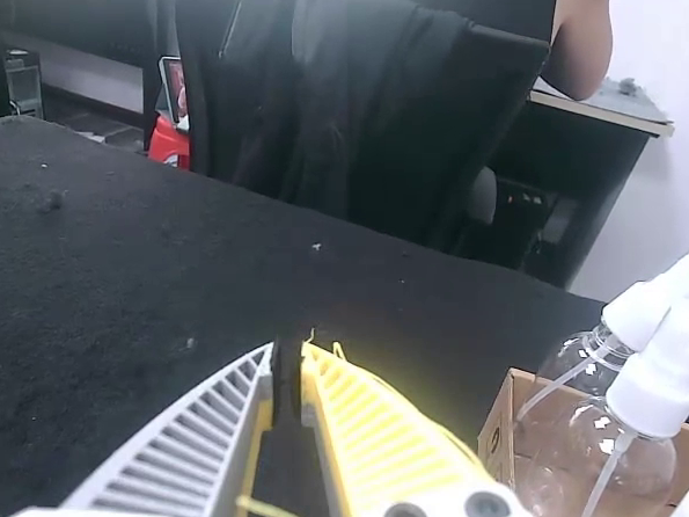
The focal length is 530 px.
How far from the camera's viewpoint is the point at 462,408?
0.359 m

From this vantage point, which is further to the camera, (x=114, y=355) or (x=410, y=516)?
(x=114, y=355)

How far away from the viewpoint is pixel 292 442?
305 mm

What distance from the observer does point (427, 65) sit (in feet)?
1.992

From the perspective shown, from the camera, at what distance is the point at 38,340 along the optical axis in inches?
12.98

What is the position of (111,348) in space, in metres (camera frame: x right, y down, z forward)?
(-0.150, 0.058, 0.337)

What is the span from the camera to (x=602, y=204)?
4.404 feet

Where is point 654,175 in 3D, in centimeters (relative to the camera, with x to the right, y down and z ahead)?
(80.5, -21.5, 138.6)

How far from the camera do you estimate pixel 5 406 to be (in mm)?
287

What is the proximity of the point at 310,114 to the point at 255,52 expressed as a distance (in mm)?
106

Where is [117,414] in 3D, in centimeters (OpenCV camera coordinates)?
(-12.9, 8.8, 29.6)

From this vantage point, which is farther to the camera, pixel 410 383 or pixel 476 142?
pixel 476 142

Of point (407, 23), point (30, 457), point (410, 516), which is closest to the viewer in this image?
point (410, 516)

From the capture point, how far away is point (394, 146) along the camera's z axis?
66.4cm

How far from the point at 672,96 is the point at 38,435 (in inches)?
60.19

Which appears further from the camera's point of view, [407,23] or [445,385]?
[407,23]

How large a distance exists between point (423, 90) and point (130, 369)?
45.7 centimetres

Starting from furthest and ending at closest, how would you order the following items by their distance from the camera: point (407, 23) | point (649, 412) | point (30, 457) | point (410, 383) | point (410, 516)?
1. point (407, 23)
2. point (410, 383)
3. point (30, 457)
4. point (649, 412)
5. point (410, 516)

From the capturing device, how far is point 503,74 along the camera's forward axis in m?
0.607

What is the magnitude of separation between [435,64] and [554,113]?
79.4 cm

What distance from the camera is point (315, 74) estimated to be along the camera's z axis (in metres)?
0.629

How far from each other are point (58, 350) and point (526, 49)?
54.9 centimetres

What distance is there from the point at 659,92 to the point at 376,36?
1072mm
